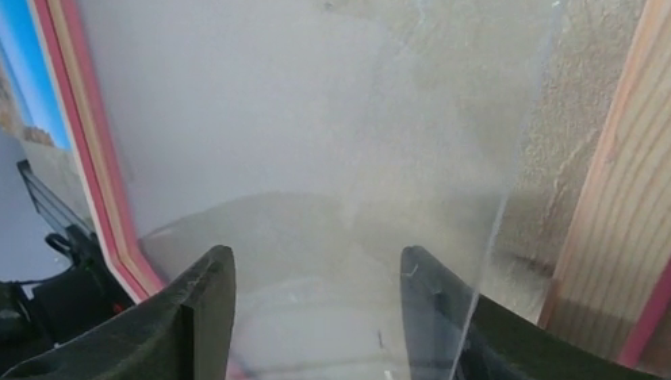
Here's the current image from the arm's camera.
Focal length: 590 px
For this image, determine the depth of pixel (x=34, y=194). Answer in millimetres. 750
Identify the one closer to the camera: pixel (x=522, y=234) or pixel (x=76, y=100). pixel (x=522, y=234)
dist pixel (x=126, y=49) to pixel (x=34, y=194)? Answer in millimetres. 545
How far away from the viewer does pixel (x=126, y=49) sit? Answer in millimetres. 291
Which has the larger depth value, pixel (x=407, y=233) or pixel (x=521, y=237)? pixel (x=407, y=233)
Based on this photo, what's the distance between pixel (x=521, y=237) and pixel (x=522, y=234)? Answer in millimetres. 1
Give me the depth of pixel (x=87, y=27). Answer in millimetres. 324
